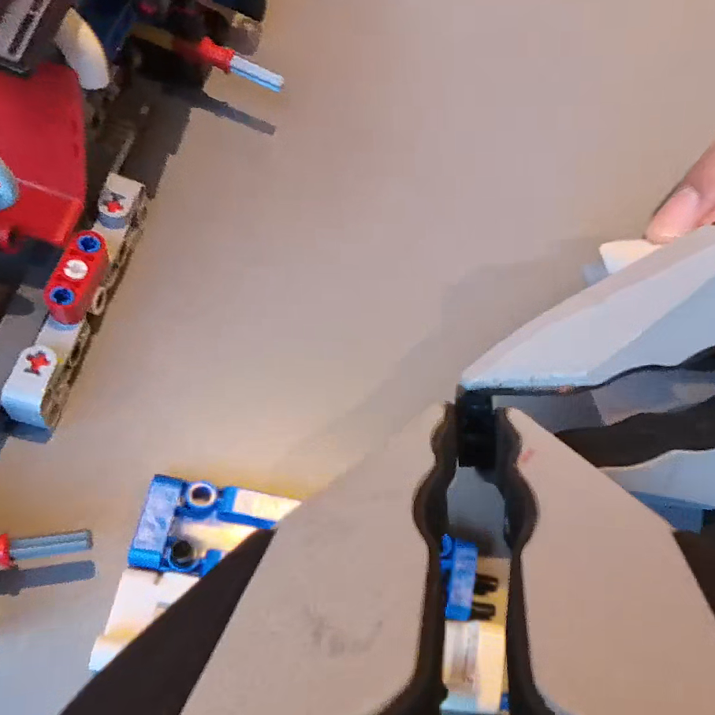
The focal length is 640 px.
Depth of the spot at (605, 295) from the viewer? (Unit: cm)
13.1 centimeters
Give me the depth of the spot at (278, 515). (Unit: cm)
16.9 centimeters
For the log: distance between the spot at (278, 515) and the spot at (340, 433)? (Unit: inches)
1.3 inches
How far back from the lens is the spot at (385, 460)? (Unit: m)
0.110 meters
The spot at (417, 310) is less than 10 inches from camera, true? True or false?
true
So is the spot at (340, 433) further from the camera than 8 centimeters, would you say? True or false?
true
